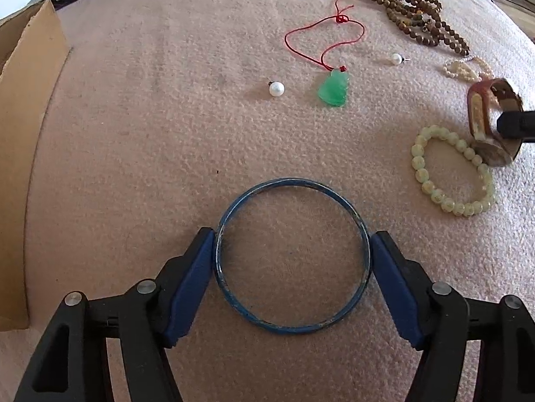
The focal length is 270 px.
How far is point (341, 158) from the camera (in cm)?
13.8
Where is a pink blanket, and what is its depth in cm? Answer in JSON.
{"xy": [163, 121], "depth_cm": 14.1}
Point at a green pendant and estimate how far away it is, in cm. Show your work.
Location: (333, 90)
Opposite edges: (320, 85), (347, 88)
Apparent size = √((347 − 320)² + (88 − 85)²) = 27 px
Real size ≈ 1.7 cm
Depth = focal length × real size / apparent size = 270 × 1.7 / 27 = 17.0 cm
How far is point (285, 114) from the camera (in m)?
0.148
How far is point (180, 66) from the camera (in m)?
0.164
